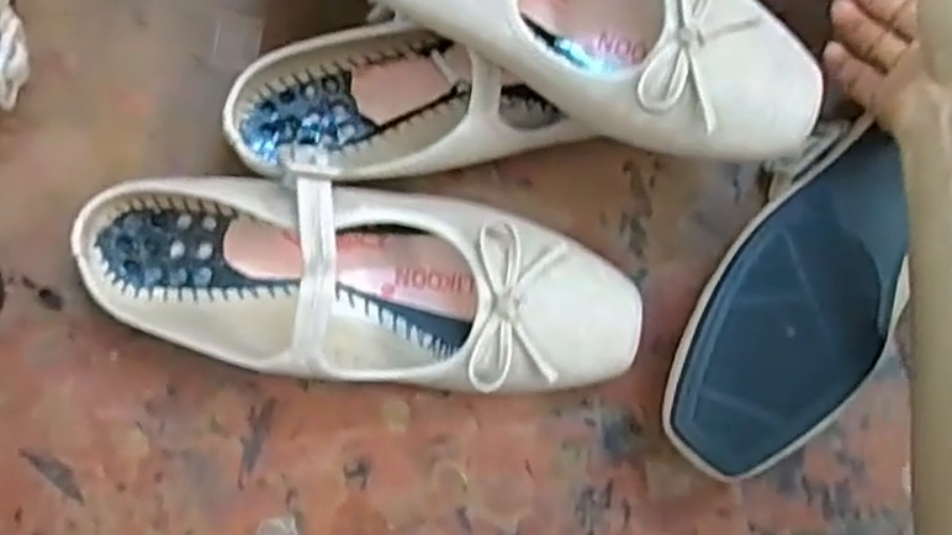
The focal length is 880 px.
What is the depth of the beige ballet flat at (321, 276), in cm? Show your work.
Opposite edges: (71, 247), (642, 302)
Actual span ≈ 25.5 cm
Span in pixels = √((642 − 71)² + (302 − 247)²) = 574 px
Distance from the camera = focal length × actual span / span in pixels = 880 × 25.5 / 574 = 39.1 cm
